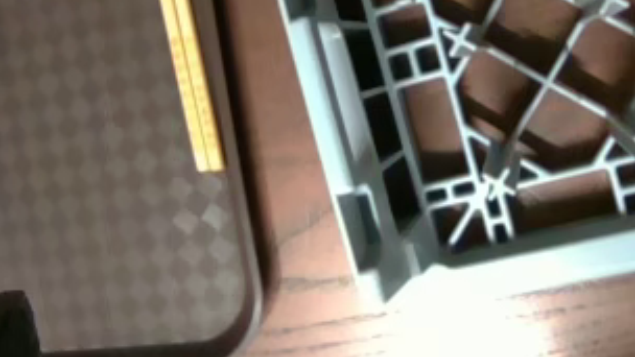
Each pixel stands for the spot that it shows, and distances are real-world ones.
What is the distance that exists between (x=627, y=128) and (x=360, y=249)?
12.1cm

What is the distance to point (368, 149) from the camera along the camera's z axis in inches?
10.67

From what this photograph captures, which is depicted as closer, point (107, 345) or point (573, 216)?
point (573, 216)

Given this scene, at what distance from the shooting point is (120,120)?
0.380 m

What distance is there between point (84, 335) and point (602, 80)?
31.5cm

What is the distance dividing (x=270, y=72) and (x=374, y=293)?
0.483ft

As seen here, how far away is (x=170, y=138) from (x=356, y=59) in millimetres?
119

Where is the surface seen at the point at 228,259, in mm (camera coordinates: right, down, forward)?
(-46, 42, 374)

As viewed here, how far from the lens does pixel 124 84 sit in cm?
37.5

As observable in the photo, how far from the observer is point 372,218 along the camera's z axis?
26.3 centimetres

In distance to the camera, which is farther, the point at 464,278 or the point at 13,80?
the point at 13,80

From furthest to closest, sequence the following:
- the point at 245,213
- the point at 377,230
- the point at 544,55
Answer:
the point at 245,213
the point at 544,55
the point at 377,230

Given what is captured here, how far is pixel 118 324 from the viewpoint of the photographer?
40.2 centimetres

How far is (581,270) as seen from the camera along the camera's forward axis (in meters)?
0.295

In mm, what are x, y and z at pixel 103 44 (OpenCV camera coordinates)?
(-117, -74, 375)

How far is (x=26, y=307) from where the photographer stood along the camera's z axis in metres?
0.097

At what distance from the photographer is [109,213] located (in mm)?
392

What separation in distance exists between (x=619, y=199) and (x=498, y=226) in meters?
0.056

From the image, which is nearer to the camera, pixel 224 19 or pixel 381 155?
pixel 381 155

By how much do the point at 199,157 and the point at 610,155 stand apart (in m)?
0.206

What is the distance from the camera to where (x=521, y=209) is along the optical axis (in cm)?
32.1

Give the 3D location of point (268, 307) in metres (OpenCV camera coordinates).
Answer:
(-0.025, 0.068, 0.377)

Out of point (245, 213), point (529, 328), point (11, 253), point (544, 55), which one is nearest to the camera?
point (544, 55)
